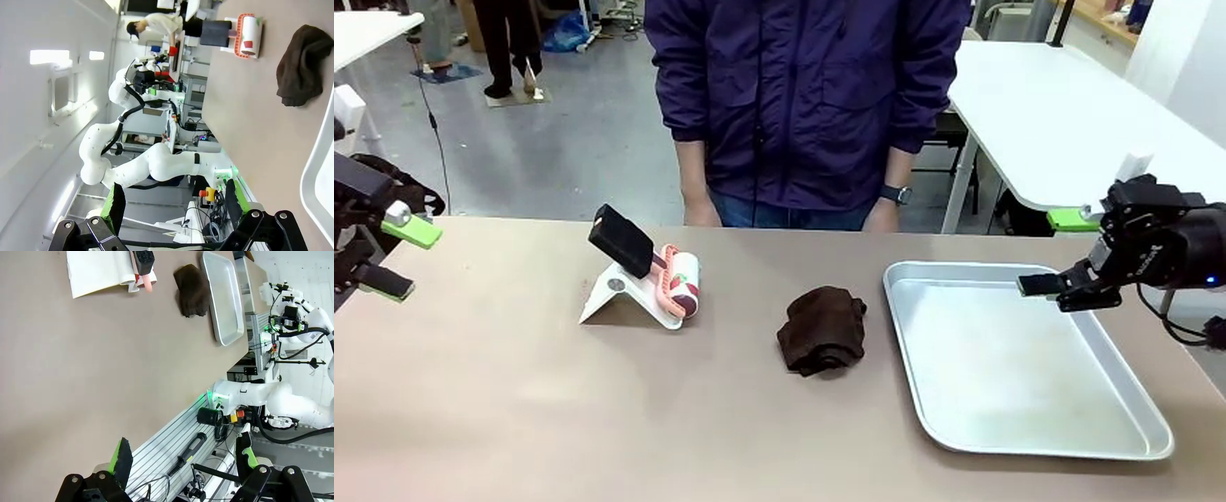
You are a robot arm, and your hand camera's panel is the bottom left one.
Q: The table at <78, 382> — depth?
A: Around 0.303 m.
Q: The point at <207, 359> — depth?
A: Around 0.625 m.
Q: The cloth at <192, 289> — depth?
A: Around 0.472 m.
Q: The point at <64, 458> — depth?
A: Around 0.281 m.
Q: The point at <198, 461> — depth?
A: Around 0.881 m.
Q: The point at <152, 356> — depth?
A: Around 0.435 m.
